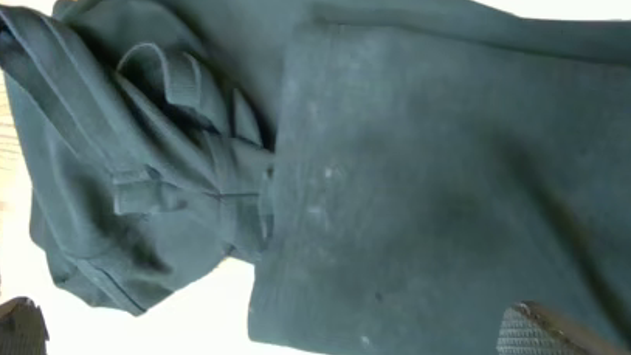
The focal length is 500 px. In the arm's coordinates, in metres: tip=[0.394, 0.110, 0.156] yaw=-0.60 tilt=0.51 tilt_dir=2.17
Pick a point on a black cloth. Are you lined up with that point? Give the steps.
Black cloth: pixel (453, 158)
Where the gripper would land: (427, 148)
Error right in the picture ≈ 0.011 m
Error up in the picture ≈ -0.003 m
Picture right, in the arm's axes = (cos(yaw), sin(yaw)) = (cos(-0.60), sin(-0.60)) = (0.825, -0.565)
Picture up, in the arm's axes = (-sin(yaw), cos(yaw)) = (0.565, 0.825)
Move = error right × picture right + error up × picture up = 0.011 × (0.825, -0.565) + (-0.003) × (0.565, 0.825) = (0.007, -0.009) m
Goal = tip + move = (0.394, 0.110) + (0.007, -0.009) = (0.401, 0.101) m
Distance to move = √(0.007² + (-0.009)²) = 0.011 m
Lined up (within 0.02 m)? 0.011 < 0.02, so yes
